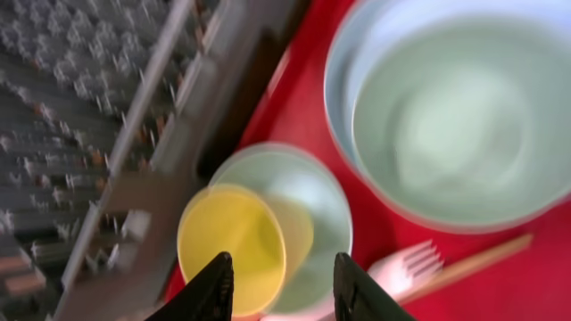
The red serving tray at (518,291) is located 18.1 centimeters from the end effector's fingertips.
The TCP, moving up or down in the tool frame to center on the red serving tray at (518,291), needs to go 8.1 centimeters down.
